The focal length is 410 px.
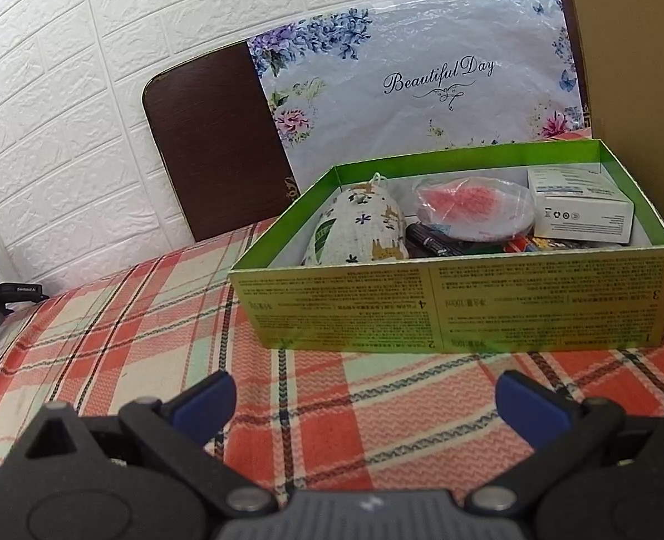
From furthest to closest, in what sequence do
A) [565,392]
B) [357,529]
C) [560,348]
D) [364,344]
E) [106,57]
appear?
[106,57]
[364,344]
[560,348]
[565,392]
[357,529]

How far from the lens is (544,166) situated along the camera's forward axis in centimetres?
33.5

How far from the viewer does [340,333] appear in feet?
0.853

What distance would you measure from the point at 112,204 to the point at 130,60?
214 mm

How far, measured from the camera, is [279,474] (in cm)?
19.5

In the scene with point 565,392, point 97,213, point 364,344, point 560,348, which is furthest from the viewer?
point 97,213

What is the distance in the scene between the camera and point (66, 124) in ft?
1.629

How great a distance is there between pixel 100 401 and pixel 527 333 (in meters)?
0.326

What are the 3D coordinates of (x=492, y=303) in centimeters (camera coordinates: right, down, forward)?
(8.5, 1.8, 20.8)

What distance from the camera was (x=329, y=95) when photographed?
50.9 centimetres

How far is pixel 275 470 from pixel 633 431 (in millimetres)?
177

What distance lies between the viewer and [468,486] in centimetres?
15.7

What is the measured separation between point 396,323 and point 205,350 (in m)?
0.162

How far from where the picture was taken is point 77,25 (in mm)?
433

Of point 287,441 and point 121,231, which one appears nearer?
point 287,441

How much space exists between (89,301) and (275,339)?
0.364 m

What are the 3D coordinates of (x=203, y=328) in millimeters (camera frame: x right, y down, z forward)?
(-112, 50, 347)

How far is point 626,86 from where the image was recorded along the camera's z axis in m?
0.250

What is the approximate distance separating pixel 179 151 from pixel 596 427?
22.26 inches

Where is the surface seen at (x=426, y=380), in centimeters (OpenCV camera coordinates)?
(5.3, 6.3, 22.5)

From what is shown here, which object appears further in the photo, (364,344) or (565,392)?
(364,344)

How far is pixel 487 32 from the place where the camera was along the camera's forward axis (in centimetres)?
48.5

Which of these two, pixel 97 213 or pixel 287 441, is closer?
pixel 287 441
